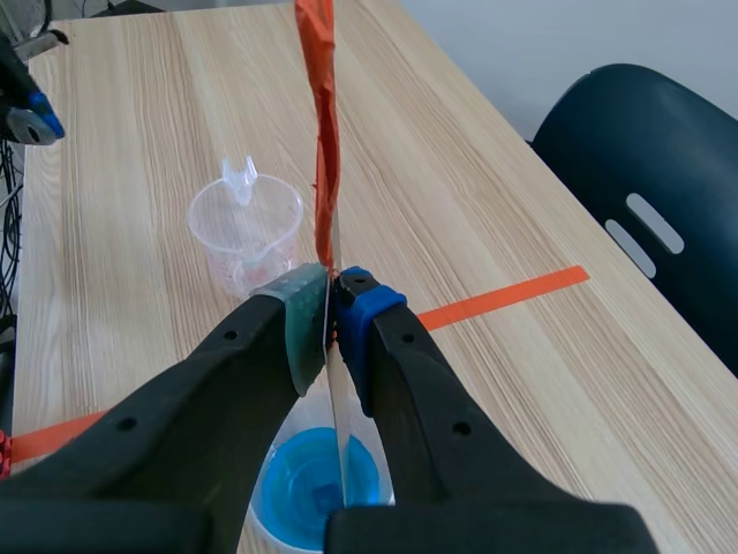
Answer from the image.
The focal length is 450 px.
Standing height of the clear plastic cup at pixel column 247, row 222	9 centimeters.
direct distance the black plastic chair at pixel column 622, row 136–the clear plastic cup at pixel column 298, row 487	62 centimeters.
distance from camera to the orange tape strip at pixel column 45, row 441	34 centimeters.
